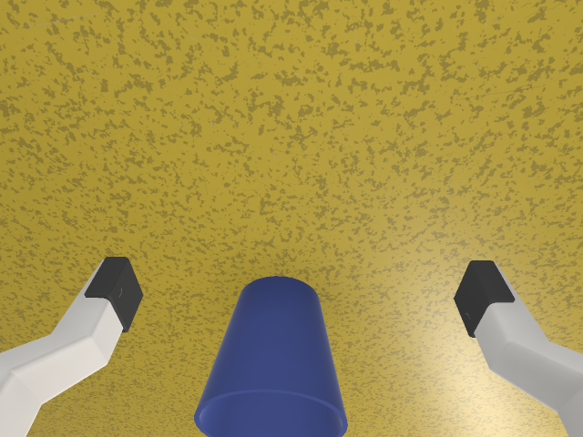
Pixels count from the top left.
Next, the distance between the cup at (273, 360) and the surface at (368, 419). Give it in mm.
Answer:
The distance separating the cup at (273, 360) and the surface at (368, 419) is roughly 262 mm.
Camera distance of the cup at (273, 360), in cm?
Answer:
From the lens, the cup at (273, 360) is about 19.0 cm away.
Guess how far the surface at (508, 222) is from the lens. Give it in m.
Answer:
In this image, the depth of the surface at (508, 222) is roughly 0.213 m.
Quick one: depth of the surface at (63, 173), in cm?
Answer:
From the viewpoint of this photo, the surface at (63, 173) is 20.0 cm away.
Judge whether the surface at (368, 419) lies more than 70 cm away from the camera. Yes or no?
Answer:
no
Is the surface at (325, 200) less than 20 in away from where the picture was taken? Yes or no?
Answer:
yes
